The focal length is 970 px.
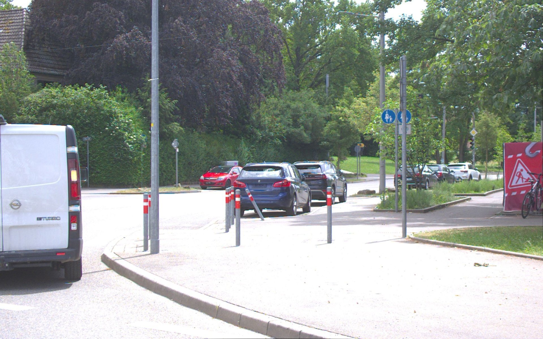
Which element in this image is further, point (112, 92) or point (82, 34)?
point (82, 34)

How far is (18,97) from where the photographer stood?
54332 mm

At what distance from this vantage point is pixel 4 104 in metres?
54.0

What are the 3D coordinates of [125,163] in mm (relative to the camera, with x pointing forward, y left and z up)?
(54649, 8132, 135)

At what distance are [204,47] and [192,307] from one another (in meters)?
52.0

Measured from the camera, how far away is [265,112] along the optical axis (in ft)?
236

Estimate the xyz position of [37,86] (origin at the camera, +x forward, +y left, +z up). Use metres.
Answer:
(55.19, 13.23, 4.54)

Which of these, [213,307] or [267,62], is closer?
[213,307]

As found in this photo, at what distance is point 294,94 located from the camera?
3069 inches

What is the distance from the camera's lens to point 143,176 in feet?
181

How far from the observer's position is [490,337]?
24.2 ft

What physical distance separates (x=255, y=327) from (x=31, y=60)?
51.2 meters

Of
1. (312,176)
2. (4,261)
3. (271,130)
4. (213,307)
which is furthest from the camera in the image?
(271,130)

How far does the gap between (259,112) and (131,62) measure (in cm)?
1155

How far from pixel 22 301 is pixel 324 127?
66.7 meters

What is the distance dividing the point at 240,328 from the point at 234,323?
0.15 metres

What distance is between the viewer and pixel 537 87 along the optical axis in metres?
16.8

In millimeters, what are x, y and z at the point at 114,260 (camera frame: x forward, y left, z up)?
(14282, 2289, -1389)

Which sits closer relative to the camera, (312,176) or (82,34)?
(312,176)

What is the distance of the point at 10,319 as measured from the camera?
365 inches

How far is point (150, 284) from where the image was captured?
37.3 ft

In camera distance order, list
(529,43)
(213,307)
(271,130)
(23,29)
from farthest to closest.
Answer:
1. (271,130)
2. (23,29)
3. (529,43)
4. (213,307)

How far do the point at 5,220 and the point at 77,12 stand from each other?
53.7 meters
